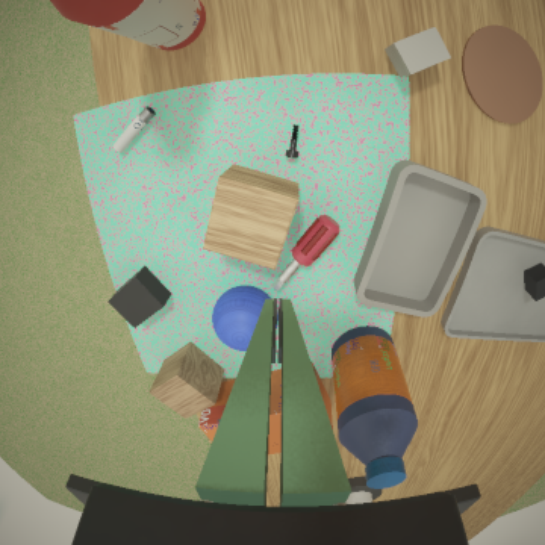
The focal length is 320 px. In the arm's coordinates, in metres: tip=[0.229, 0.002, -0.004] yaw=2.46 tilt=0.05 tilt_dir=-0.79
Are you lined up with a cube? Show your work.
Cube: pixel (252, 215)
Where the gripper would land: (284, 240)
Error right in the picture ≈ -0.020 m
Error up in the picture ≈ 0.039 m
Picture right, in the arm's axes = (cos(yaw), sin(yaw)) = (cos(2.46), sin(2.46)) = (-0.777, 0.630)
Picture up, in the arm's axes = (-sin(yaw), cos(yaw)) = (-0.630, -0.777)
Move = error right × picture right + error up × picture up = -0.020 × (-0.777, 0.630) + 0.039 × (-0.630, -0.777) = (-0.009, -0.043) m
New position = tip + move = (0.229, 0.002) + (-0.009, -0.043) = (0.220, -0.041) m
Length of the move = √((-0.009)² + (-0.043)²) = 0.044 m
Lined up (within 0.02 m)? 0.044 ≥ 0.02, so no
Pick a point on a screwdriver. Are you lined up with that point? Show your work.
Screwdriver: pixel (309, 247)
Where the gripper would land: (284, 240)
Error right in the picture ≈ 0.020 m
Error up in the picture ≈ 0.004 m
Picture right, in the arm's axes = (cos(yaw), sin(yaw)) = (cos(2.46), sin(2.46)) = (-0.777, 0.630)
Picture up, in the arm's axes = (-sin(yaw), cos(yaw)) = (-0.630, -0.777)
Move = error right × picture right + error up × picture up = 0.020 × (-0.777, 0.630) + 0.004 × (-0.630, -0.777) = (-0.018, 0.009) m
New position = tip + move = (0.229, 0.002) + (-0.018, 0.009) = (0.211, 0.011) m
Length of the move = √((-0.018)² + 0.009²) = 0.02012 m
Lined up (within 0.02 m)? 0.02012 ≥ 0.02, so no
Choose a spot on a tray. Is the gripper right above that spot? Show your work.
Tray: pixel (418, 239)
Where the gripper would land: (284, 240)
Error right in the picture ≈ 0.115 m
Error up in the picture ≈ 0.009 m
Picture right, in the arm's axes = (cos(yaw), sin(yaw)) = (cos(2.46), sin(2.46)) = (-0.777, 0.630)
Picture up, in the arm's axes = (-sin(yaw), cos(yaw)) = (-0.630, -0.777)
Move = error right × picture right + error up × picture up = 0.115 × (-0.777, 0.630) + 0.009 × (-0.630, -0.777) = (-0.095, 0.065) m
New position = tip + move = (0.229, 0.002) + (-0.095, 0.065) = (0.134, 0.067) m
Length of the move = √((-0.095)² + 0.065²) = 0.115 m
Lined up (within 0.02 m)? 0.115 ≥ 0.02, so no
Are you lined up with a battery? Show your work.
Battery: pixel (133, 129)
Where the gripper would land: (284, 240)
Error right in the picture ≈ -0.119 m
Error up in the picture ≈ 0.098 m
Picture right, in the arm's axes = (cos(yaw), sin(yaw)) = (cos(2.46), sin(2.46)) = (-0.777, 0.630)
Picture up, in the arm's axes = (-sin(yaw), cos(yaw)) = (-0.630, -0.777)
Move = error right × picture right + error up × picture up = -0.119 × (-0.777, 0.630) + 0.098 × (-0.630, -0.777) = (0.031, -0.151) m
New position = tip + move = (0.229, 0.002) + (0.031, -0.151) = (0.260, -0.149) m
Length of the move = √(0.031² + (-0.151)²) = 0.154 m
Lined up (within 0.02 m)? 0.154 ≥ 0.02, so no
